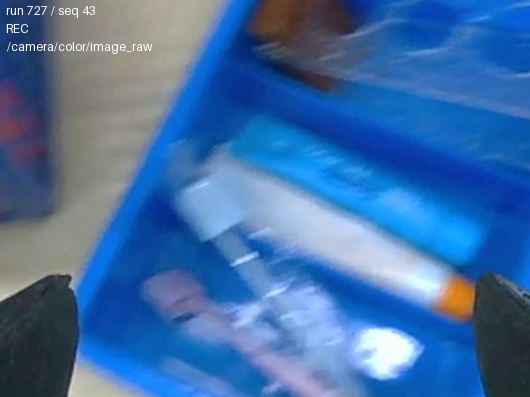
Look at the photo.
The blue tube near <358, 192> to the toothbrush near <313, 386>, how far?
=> 11.1 cm.
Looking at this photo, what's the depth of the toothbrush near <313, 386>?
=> 35.4 cm.
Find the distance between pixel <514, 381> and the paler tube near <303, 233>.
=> 26.7 cm.
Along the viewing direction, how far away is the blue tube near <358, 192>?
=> 40.4 cm.
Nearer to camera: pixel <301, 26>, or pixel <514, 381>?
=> Pixel <514, 381>.
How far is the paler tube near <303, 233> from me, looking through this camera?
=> 38.7 cm.
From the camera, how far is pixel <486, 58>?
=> 33.1 cm.
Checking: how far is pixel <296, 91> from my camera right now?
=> 39.0 cm.
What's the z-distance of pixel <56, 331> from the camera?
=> 13.6 cm.
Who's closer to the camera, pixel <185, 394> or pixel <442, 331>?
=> Pixel <185, 394>.
